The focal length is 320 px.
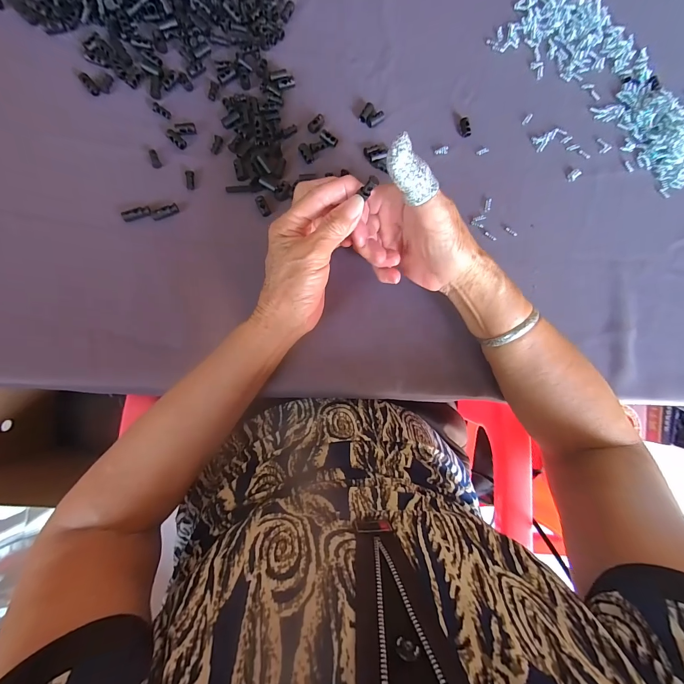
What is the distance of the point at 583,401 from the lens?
0.270 meters

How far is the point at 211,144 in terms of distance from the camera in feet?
1.023

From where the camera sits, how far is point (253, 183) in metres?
0.312

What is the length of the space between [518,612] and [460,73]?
0.489 m

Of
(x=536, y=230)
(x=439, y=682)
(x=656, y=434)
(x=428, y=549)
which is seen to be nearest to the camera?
(x=439, y=682)

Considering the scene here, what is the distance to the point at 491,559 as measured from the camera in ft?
0.703

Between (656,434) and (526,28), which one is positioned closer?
(526,28)

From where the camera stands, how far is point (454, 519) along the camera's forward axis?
0.238 metres

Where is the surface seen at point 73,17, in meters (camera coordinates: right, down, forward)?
(-0.257, -0.310, 0.301)

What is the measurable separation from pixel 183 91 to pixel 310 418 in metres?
0.349

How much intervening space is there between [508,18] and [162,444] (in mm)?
577

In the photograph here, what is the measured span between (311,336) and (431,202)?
6.43 inches

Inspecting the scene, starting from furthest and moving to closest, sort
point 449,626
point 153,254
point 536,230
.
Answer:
point 536,230 → point 153,254 → point 449,626

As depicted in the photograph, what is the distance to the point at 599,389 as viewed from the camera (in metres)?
0.274

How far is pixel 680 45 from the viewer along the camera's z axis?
40.5 cm

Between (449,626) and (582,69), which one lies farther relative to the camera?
(582,69)

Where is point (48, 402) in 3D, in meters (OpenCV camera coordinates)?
(-0.624, 0.128, 0.670)

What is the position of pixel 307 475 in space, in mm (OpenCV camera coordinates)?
(-30, 116, 272)

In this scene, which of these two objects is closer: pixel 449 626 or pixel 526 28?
pixel 449 626

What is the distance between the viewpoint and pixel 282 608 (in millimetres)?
169

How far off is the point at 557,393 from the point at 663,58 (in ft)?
1.596

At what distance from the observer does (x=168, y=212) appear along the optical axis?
0.299 m

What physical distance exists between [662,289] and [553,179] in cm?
17.9
